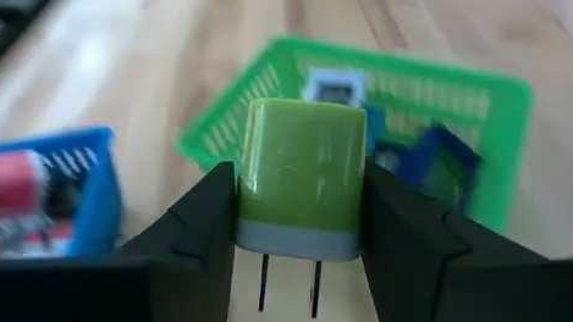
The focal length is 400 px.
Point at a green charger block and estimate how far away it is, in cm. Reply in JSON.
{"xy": [304, 138], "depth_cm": 8.4}
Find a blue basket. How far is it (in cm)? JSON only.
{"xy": [75, 151], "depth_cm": 22.7}
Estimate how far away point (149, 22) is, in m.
0.438
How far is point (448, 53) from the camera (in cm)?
31.0
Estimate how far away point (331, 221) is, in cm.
8.0
